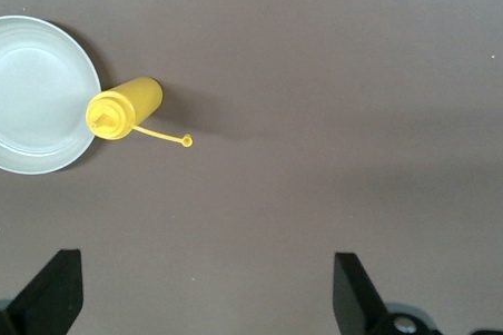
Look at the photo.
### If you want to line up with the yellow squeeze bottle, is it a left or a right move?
left

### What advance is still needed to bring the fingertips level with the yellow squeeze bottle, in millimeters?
about 238 millimetres

